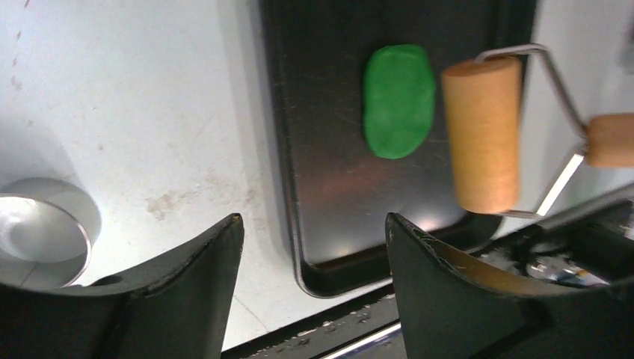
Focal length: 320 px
**Question:** For the wooden roller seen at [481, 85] to come late in a sideways sweep across the picture, which side should the sweep start on, right or left?
**Answer:** left

**Question:** If someone said the camera shows the wooden roller on the gripper's right, would you agree or disagree?
**Answer:** agree

